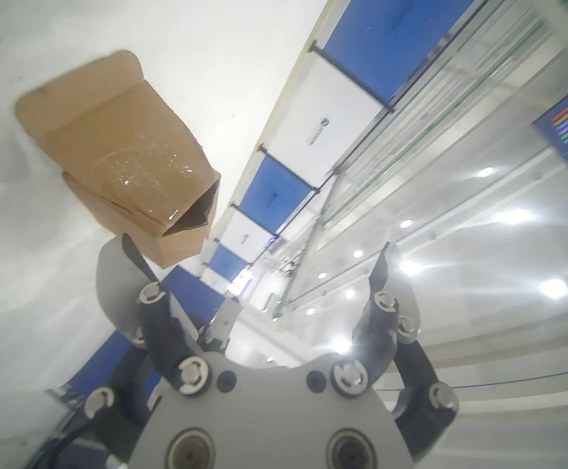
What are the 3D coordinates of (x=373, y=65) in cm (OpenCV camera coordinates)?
(104.9, -180.3, 217.5)

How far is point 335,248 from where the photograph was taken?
246.97 inches

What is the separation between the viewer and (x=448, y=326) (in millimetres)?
4032

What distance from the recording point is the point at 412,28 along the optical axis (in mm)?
1877

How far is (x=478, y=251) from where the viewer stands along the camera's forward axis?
11.780ft

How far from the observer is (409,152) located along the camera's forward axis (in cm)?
449.1

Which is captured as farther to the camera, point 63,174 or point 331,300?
point 331,300

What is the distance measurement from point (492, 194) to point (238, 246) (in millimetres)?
4725

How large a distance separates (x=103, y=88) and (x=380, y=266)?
0.186m

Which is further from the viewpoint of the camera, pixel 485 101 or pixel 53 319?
pixel 485 101

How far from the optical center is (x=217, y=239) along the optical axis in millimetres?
4882

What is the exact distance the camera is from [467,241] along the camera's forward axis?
3769 millimetres

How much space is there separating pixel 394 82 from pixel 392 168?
3.076 meters

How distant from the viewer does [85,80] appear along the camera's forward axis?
10.9 cm

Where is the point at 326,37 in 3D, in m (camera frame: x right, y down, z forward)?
(0.552, -2.139, 2.206)

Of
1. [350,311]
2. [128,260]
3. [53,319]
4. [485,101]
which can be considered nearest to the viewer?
[128,260]

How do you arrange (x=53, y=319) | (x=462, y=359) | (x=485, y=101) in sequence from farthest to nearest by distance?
(x=462, y=359)
(x=485, y=101)
(x=53, y=319)

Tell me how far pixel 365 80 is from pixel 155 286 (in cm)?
298.0

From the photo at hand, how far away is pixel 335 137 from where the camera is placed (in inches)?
107.71

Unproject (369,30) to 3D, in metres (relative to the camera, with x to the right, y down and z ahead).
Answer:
(0.959, -2.085, 2.031)

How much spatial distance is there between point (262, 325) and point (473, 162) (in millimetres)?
5763

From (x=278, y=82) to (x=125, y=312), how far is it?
448 millimetres
